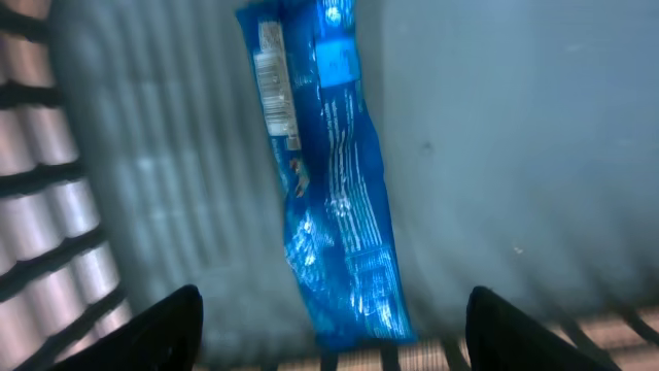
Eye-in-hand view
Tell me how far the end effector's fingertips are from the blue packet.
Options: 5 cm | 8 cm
8 cm
